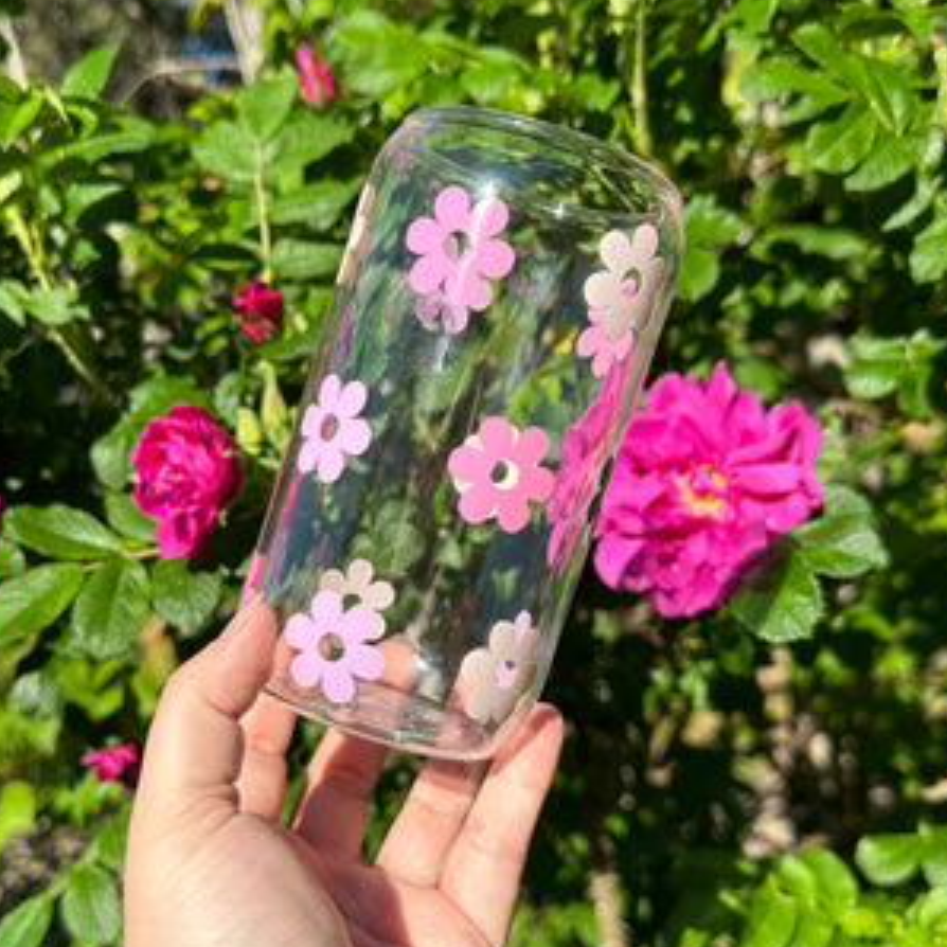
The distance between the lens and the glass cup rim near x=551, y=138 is three hundred seventy-two millimetres.
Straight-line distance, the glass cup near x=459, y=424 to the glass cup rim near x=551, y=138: sixty-four millimetres.
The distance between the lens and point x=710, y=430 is four hundred three millimetres.
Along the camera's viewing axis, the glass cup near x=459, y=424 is three hundred seventy-two millimetres out.
